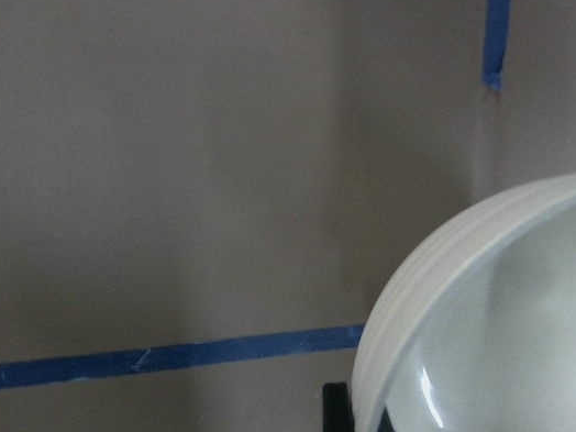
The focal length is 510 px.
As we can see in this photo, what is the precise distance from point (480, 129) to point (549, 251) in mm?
53

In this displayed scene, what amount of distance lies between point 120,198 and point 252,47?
69 mm

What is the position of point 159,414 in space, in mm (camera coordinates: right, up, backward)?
(-49, -76, -196)

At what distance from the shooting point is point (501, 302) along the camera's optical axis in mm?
198

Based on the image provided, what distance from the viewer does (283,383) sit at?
7.90 inches

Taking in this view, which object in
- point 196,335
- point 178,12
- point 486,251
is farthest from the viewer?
point 196,335

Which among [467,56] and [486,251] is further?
[467,56]

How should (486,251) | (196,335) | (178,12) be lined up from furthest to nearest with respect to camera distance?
1. (196,335)
2. (178,12)
3. (486,251)

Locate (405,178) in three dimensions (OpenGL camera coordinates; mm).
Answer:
(45, 14, -192)

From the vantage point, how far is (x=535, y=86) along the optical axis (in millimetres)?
194

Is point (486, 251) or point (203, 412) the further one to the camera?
point (203, 412)

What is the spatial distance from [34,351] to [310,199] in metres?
0.11

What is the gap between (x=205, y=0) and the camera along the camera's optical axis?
6.73 inches

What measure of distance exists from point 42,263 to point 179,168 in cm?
5.7

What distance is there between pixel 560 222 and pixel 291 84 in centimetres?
11.1

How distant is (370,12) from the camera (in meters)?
0.18

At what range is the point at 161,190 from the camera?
18.0 cm

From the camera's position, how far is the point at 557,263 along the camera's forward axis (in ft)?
0.62

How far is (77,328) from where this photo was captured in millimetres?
185

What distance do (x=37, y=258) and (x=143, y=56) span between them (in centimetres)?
7.8

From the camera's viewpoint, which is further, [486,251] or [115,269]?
[115,269]

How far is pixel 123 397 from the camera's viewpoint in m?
0.19

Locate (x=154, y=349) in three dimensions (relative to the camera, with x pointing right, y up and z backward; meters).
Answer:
(-0.050, -0.050, -0.190)
